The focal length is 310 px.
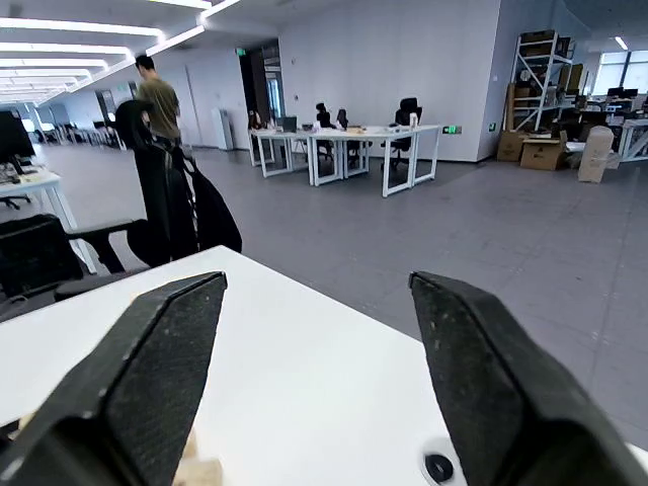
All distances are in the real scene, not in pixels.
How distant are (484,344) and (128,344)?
0.068 metres

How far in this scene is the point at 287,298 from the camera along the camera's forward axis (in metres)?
0.569

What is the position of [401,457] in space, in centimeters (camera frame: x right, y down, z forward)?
(8.0, 19.1, 30.3)

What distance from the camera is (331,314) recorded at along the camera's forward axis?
1.681 ft

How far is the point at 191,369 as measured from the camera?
7.8 centimetres

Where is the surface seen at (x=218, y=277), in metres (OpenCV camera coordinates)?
(-0.032, 0.005, 0.095)

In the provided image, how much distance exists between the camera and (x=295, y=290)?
0.592 metres

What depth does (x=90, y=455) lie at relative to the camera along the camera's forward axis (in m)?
0.051

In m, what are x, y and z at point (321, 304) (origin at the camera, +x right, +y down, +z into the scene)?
(0.002, 0.074, 0.542)

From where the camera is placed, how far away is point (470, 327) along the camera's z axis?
0.064 meters

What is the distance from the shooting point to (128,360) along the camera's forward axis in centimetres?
5.6

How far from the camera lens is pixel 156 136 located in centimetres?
96.7

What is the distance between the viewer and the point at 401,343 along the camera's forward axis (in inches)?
17.21

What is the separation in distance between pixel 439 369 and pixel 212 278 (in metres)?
0.068
